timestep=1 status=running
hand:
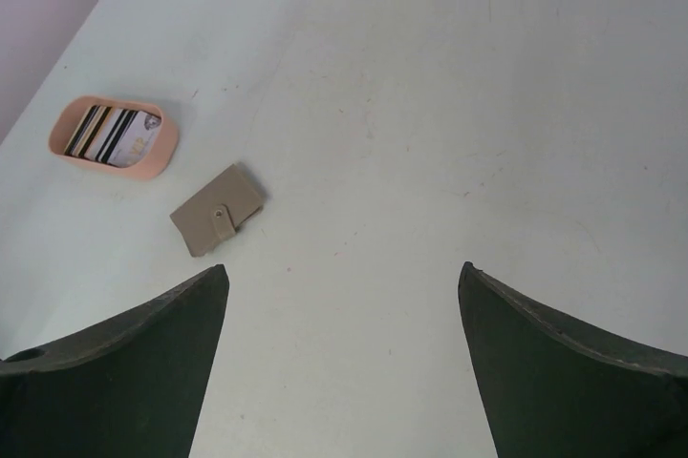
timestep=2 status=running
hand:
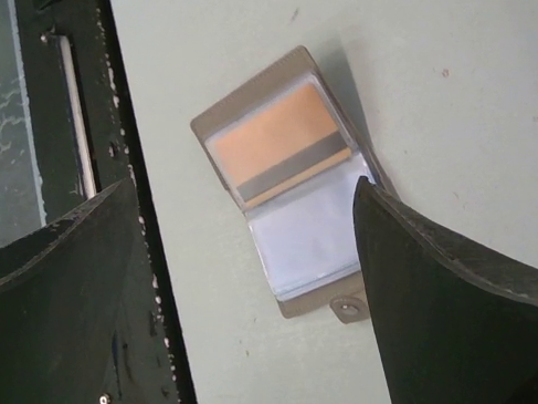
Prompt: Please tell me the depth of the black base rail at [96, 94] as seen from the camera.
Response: roughly 44.9 centimeters

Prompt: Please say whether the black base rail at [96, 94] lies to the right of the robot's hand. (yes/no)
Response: no

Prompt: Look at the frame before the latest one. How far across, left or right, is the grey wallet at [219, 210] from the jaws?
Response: left: 15.0 centimeters

